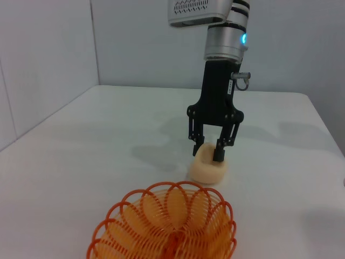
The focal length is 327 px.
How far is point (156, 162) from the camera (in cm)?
54.8
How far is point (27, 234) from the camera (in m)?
0.39
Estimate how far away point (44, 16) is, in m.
0.68
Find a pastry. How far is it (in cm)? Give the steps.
Location: (207, 170)
Endpoints: (194, 157), (224, 174)
Span in pixels = √((224 − 194)² + (174 − 157)²) = 34 px
Physical span ≈ 5.0 cm
Depth = focal length × physical span ÷ span in pixels = 327 × 5.0 ÷ 34 = 48.1 cm
